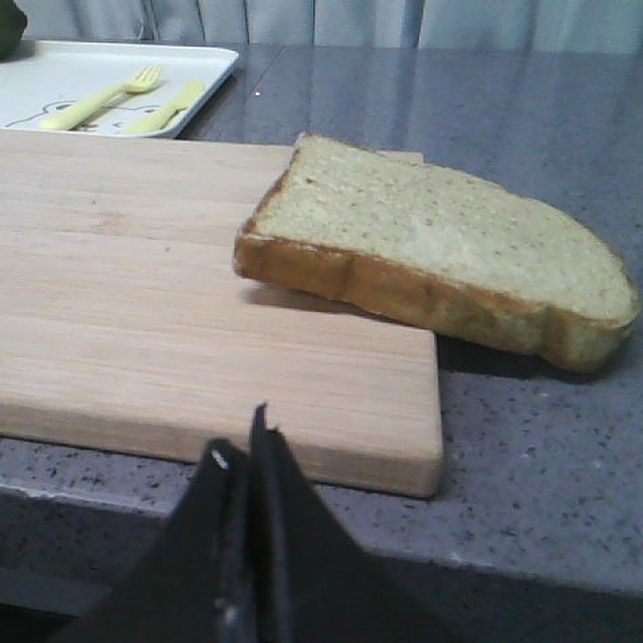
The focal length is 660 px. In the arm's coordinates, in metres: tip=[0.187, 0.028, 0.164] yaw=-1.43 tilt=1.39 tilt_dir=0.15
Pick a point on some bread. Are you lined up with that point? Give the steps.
Bread: pixel (423, 244)
Where the gripper would land if it went straight down: (258, 622)
Error right in the picture ≈ 0.066 m
Error up in the picture ≈ 0.137 m
Picture right, in the arm's axes = (cos(yaw), sin(yaw)) = (cos(-1.43), sin(-1.43)) = (0.140, -0.990)
Picture up, in the arm's axes = (-sin(yaw), cos(yaw)) = (0.990, 0.140)
Move = error right × picture right + error up × picture up = 0.066 × (0.140, -0.990) + 0.137 × (0.990, 0.140) = (0.145, -0.046) m
Target = tip + move = (0.187, 0.028) + (0.145, -0.046) = (0.332, -0.018) m
Length of the move = √(0.145² + (-0.046)²) = 0.152 m
Lined up (within 0.02 m)? 0.152 ≥ 0.02, so no
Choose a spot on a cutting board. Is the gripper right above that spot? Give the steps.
Cutting board: pixel (38, 287)
Where the gripper would land if it went straight down: (258, 622)
Error right in the picture ≈ -0.081 m
Error up in the picture ≈ 0.140 m
Picture right, in the arm's axes = (cos(yaw), sin(yaw)) = (cos(-1.43), sin(-1.43)) = (0.140, -0.990)
Picture up, in the arm's axes = (-sin(yaw), cos(yaw)) = (0.990, 0.140)
Move = error right × picture right + error up × picture up = -0.081 × (0.140, -0.990) + 0.140 × (0.990, 0.140) = (0.127, 0.100) m
Target = tip + move = (0.187, 0.028) + (0.127, 0.100) = (0.314, 0.128) m
Length of the move = √(0.127² + 0.100²) = 0.162 m
Lined up (within 0.02 m)? 0.162 ≥ 0.02, so no
